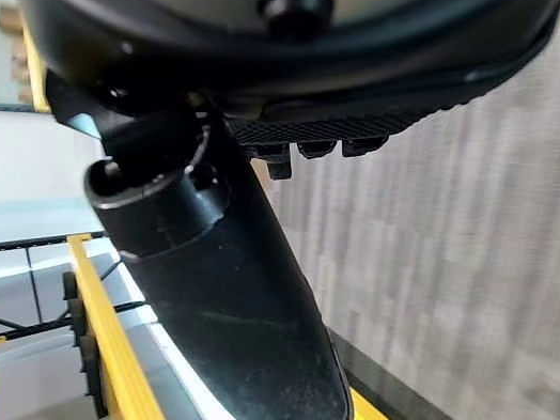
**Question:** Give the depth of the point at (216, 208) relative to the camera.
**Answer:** 6.4 cm

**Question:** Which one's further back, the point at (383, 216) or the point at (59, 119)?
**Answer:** The point at (383, 216)

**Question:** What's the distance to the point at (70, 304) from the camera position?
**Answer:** 121.7 cm

